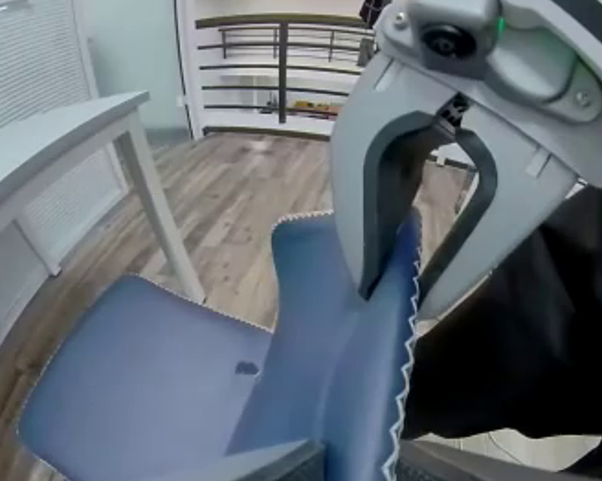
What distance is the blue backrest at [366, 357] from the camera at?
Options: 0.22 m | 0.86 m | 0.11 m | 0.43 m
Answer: 0.11 m
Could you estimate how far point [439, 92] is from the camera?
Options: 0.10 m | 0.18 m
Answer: 0.10 m
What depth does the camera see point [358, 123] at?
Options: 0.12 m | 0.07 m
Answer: 0.12 m
